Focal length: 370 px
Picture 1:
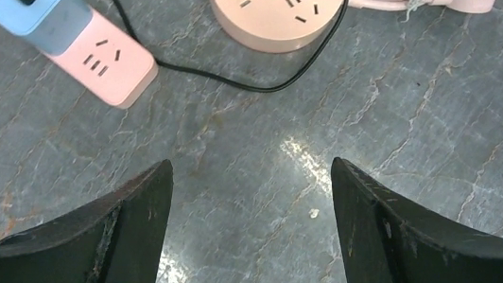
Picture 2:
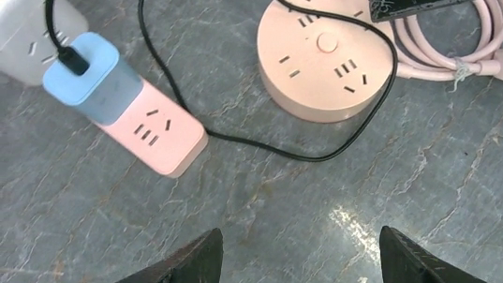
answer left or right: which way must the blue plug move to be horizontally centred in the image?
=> right
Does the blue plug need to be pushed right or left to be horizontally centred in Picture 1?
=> right
